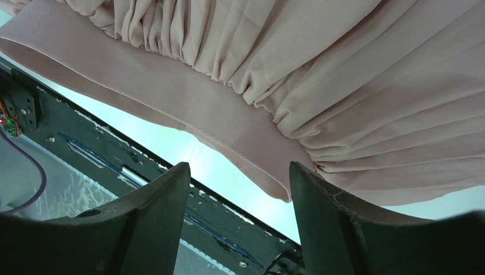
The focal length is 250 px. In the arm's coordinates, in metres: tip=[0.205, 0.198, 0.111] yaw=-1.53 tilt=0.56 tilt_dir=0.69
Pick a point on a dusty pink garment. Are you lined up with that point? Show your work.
Dusty pink garment: pixel (361, 70)
Spot straight below the gripper: (259, 137)
Gap right in the image ≈ 0.060 m
Gap up in the image ≈ 0.052 m
Image right, in the arm's axes = (cos(yaw), sin(yaw)) = (cos(-1.53), sin(-1.53)) = (0.041, -0.999)
Image up, in the arm's axes = (-sin(yaw), cos(yaw)) = (0.999, 0.041)
Move = gap right × image right + gap up × image up = 0.060 × (0.041, -0.999) + 0.052 × (0.999, 0.041) = (0.054, -0.058) m
New position = tip + move = (0.205, 0.198) + (0.054, -0.058) = (0.259, 0.140) m
Length of the move = √(0.054² + (-0.058)²) = 0.079 m
Lined up (within 0.02 m)? 0.079 ≥ 0.02, so no
